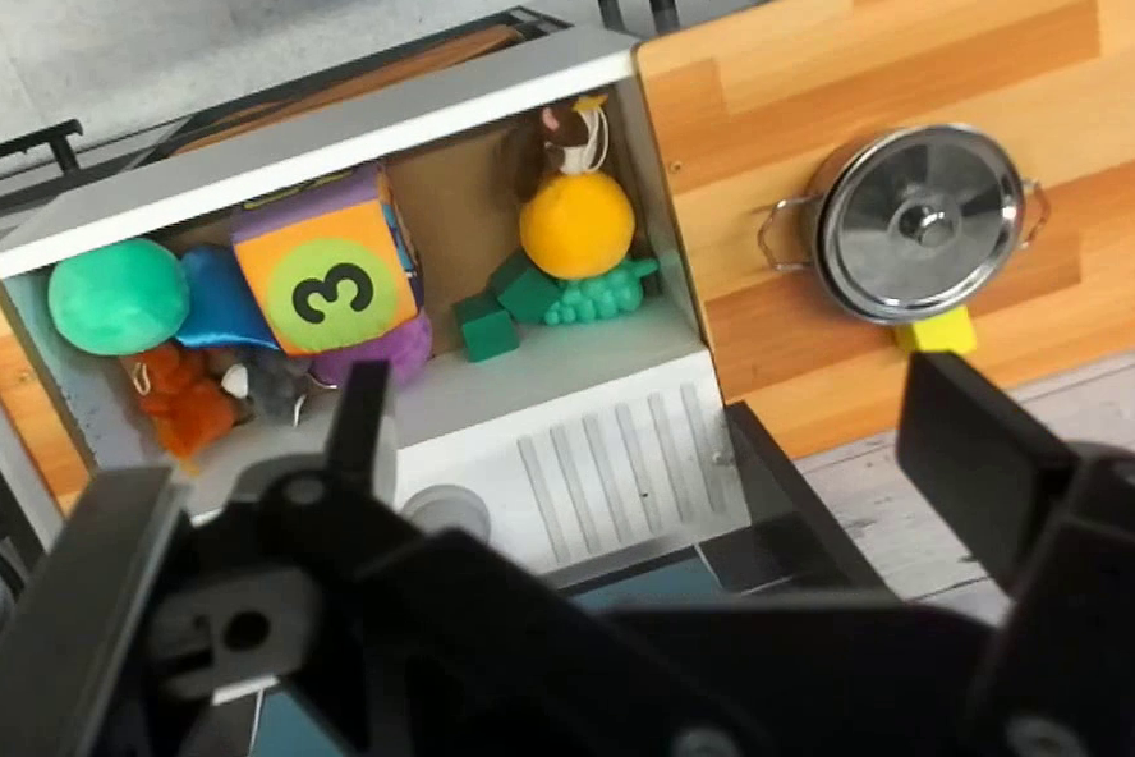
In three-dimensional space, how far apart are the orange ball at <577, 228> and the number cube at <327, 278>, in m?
The distance is about 0.130 metres.
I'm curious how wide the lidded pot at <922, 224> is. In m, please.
Just about 0.097 metres.
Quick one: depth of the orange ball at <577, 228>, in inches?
19.2 inches from the camera.
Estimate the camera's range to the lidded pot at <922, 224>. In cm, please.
Around 42.9 centimetres.
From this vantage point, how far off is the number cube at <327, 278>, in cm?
It's roughly 46.3 centimetres from the lens.
